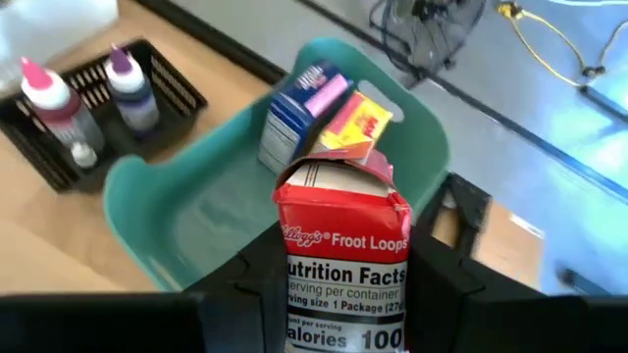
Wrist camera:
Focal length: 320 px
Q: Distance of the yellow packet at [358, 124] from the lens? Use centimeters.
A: ~27.8cm.
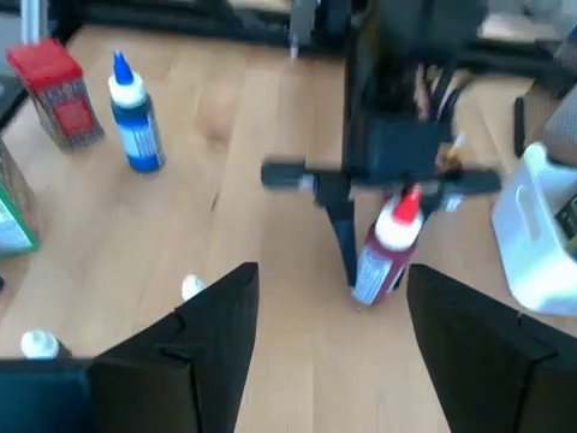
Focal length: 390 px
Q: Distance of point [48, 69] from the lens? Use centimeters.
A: ~35.2cm.
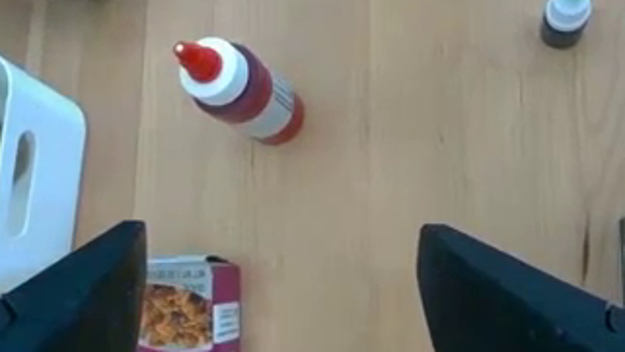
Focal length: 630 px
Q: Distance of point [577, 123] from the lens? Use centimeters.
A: ~31.8cm.
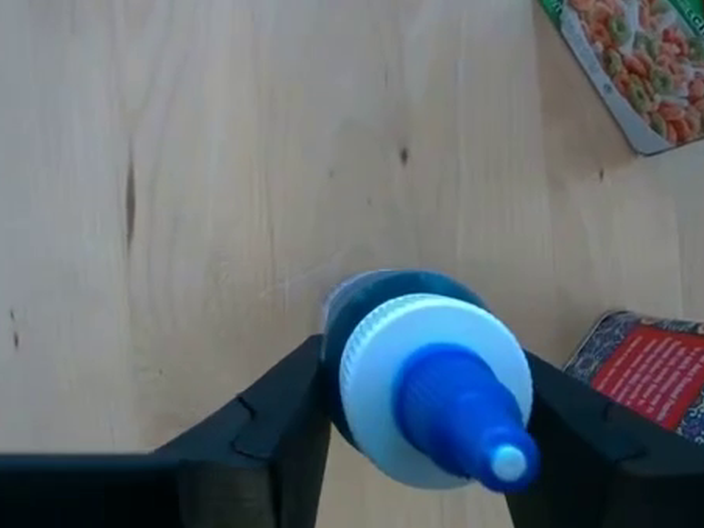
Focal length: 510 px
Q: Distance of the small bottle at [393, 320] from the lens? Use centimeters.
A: ~7.0cm.
